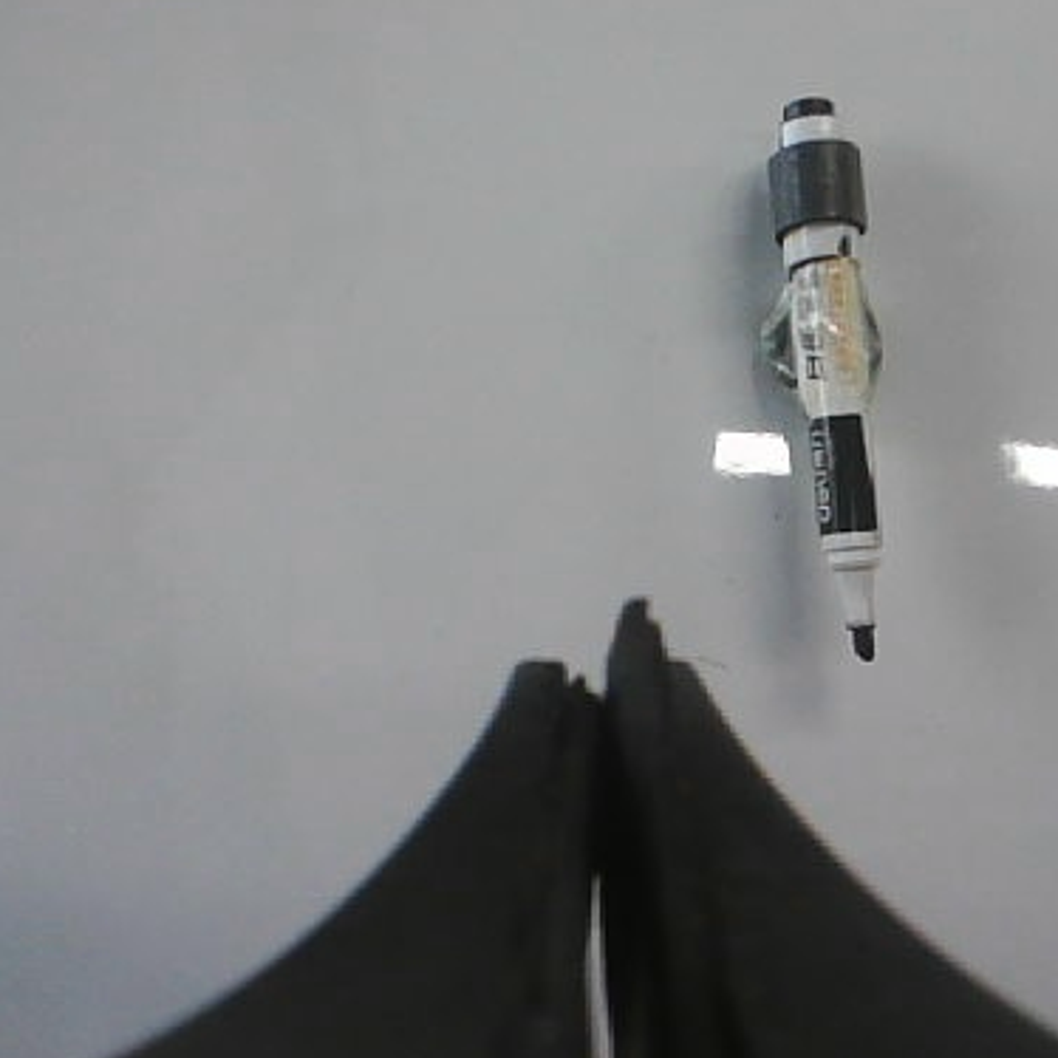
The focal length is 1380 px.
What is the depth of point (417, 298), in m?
0.364
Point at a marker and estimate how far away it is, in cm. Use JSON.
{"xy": [818, 338], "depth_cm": 33.9}
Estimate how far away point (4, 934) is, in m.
0.350
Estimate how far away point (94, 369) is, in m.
0.362
